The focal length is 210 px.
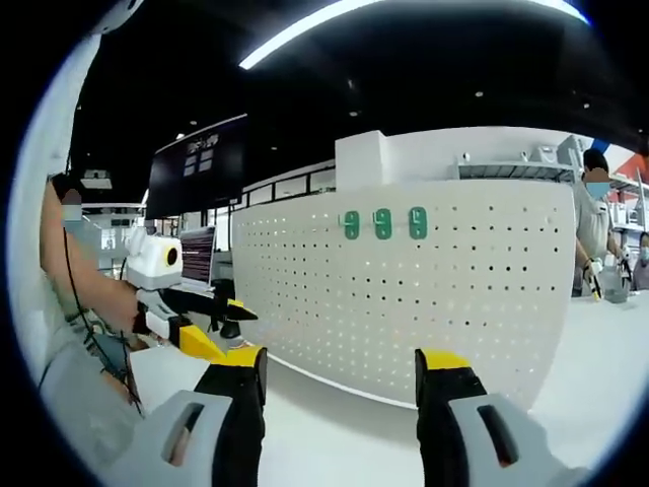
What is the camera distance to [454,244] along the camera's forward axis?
0.25 m

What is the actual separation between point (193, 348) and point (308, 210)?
293mm

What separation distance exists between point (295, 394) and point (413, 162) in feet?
9.54

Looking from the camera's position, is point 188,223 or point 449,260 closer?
point 449,260

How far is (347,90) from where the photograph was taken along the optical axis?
2.02 meters

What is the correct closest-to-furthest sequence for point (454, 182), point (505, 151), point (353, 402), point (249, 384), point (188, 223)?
point (249, 384) → point (454, 182) → point (353, 402) → point (505, 151) → point (188, 223)

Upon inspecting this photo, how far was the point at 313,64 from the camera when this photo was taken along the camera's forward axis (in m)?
1.61

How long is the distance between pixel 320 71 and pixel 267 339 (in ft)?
8.08

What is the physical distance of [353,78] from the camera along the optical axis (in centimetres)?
181.6

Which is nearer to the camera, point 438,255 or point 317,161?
point 438,255

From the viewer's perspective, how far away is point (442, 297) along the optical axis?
0.26m

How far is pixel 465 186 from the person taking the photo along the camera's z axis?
9.40 inches

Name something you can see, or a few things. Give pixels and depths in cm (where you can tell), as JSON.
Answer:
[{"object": "pegboard", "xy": [435, 294], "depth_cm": 27.0}, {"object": "person", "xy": [593, 233]}, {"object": "laptop", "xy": [198, 254], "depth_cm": 75.8}, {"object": "dark screen", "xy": [198, 162], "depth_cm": 66.4}, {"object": "table", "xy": [335, 435]}]

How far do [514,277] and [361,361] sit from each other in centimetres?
28.0

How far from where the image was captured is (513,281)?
0.21 meters

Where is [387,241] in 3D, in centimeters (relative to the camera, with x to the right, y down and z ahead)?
(7.5, -1.0, 30.5)

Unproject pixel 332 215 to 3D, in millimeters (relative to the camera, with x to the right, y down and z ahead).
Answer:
(-6, -55, 355)

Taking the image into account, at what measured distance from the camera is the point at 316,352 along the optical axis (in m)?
0.39
